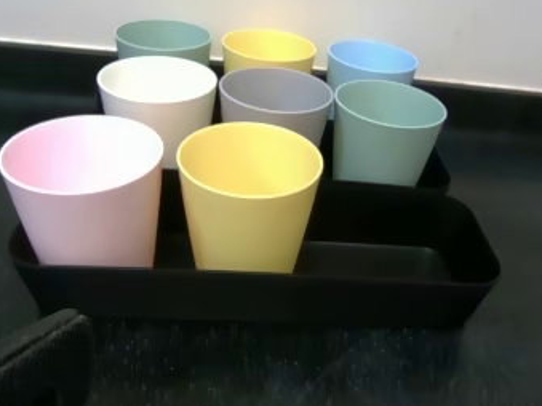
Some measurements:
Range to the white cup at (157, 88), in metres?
The white cup at (157, 88) sits about 0.380 m away.
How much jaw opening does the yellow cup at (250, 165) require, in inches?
Somewhere near 2.6 in.
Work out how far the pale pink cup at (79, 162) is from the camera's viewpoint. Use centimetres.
I'd estimate 29.0 cm.
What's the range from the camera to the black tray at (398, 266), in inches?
Depth: 14.1 in.
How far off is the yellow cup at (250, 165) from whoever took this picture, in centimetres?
The yellow cup at (250, 165) sits about 32.0 cm away.
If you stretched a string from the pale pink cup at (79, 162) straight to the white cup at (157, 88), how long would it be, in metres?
I'd say 0.110 m.
